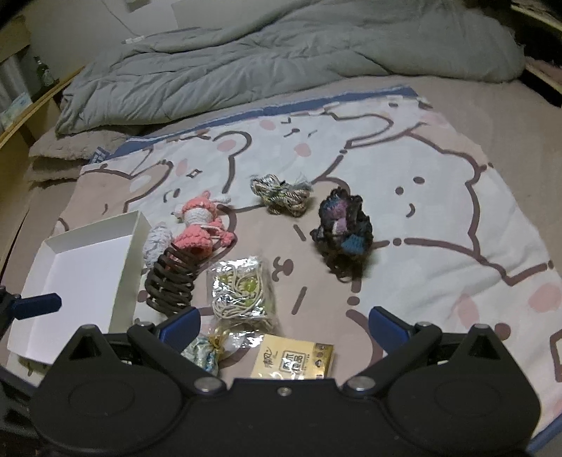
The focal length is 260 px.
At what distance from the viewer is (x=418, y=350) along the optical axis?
0.069 meters

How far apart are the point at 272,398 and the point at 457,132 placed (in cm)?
59.7

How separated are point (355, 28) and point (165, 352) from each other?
0.983 m

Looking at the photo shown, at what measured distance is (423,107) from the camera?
0.486 metres

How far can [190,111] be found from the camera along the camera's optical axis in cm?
68.4

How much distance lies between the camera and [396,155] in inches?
16.35

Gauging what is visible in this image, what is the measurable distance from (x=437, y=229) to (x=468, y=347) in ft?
0.985

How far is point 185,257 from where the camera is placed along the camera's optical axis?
33.3 cm

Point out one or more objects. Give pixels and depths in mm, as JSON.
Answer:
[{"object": "printed blanket", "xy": [439, 197], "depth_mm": 348}, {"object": "pink crochet doll", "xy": [200, 229], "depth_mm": 353}, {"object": "white box", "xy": [84, 271], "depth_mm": 389}, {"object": "yellow packet", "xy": [293, 359], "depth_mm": 237}, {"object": "grey duvet", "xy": [281, 60], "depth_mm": 641}]

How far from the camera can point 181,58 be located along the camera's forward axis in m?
0.704

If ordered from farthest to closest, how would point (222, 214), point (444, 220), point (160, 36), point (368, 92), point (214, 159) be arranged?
point (160, 36), point (368, 92), point (214, 159), point (222, 214), point (444, 220)

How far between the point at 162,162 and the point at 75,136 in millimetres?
429

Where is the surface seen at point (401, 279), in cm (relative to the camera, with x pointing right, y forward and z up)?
(13.6, 29.0, -4.1)

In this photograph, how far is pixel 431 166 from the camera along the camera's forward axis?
15.25 inches

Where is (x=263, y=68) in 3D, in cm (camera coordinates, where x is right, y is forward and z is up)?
(-6.7, 64.3, 51.7)

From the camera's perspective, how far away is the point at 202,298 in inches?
12.76

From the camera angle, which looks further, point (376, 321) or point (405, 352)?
point (376, 321)

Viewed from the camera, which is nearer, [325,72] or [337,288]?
[337,288]
